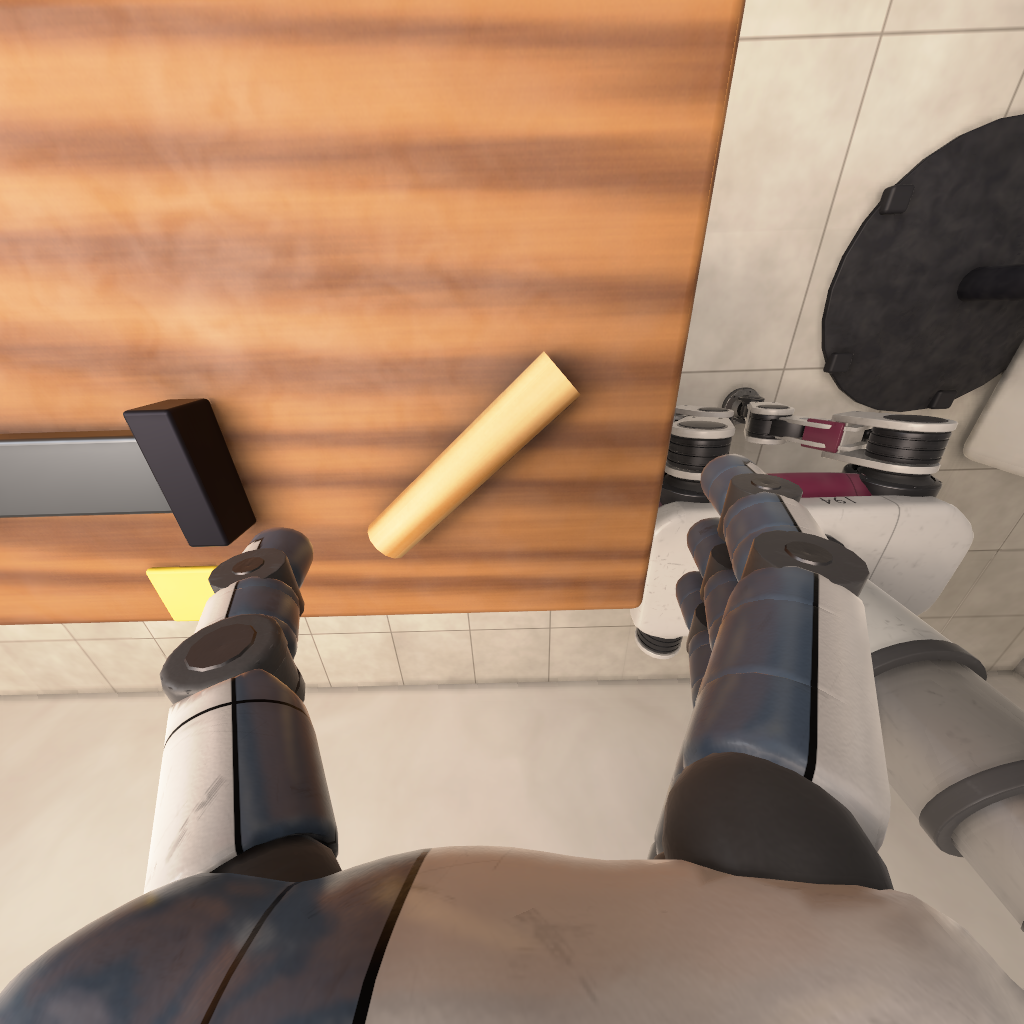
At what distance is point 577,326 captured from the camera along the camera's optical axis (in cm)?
24.5

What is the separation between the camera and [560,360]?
0.26 meters

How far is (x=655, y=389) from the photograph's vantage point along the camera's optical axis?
26.4cm

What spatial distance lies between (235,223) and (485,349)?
0.515 feet

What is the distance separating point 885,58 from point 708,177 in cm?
105.9

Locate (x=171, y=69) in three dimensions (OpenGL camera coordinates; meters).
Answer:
(-0.170, 0.221, -0.190)

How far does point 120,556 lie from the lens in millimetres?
326

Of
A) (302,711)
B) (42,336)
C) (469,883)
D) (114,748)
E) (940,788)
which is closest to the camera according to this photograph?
(469,883)

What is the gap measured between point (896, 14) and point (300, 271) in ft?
4.08

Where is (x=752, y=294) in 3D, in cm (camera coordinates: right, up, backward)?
(58.2, 52.6, -91.7)

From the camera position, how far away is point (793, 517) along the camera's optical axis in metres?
0.08

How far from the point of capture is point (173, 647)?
1459 mm

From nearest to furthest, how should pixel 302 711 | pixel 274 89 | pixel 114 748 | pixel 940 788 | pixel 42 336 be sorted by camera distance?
pixel 302 711 < pixel 274 89 < pixel 42 336 < pixel 940 788 < pixel 114 748

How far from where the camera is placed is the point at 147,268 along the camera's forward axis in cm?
22.9

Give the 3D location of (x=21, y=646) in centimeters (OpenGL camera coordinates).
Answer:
(-187.7, -51.5, -145.1)

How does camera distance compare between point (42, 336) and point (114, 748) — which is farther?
point (114, 748)

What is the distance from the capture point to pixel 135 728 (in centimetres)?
143.6

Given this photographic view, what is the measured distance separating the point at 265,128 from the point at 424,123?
84 mm

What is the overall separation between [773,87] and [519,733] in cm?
182.7

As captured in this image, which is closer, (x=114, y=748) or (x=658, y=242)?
(x=658, y=242)

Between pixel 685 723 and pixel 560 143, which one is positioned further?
pixel 685 723

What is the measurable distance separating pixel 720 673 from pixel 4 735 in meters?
2.51

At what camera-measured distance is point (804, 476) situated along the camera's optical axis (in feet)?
2.08
